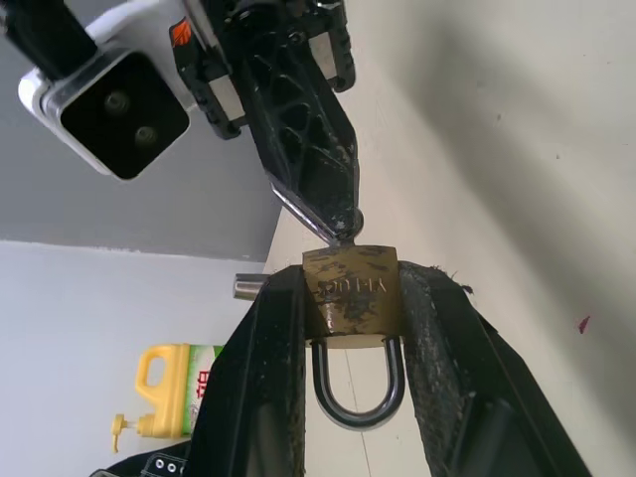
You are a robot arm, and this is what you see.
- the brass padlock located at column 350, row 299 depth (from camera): 9 cm.
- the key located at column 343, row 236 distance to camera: 11 cm.
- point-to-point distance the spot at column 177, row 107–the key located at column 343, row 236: 9 cm.
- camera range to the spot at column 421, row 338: 8 cm.
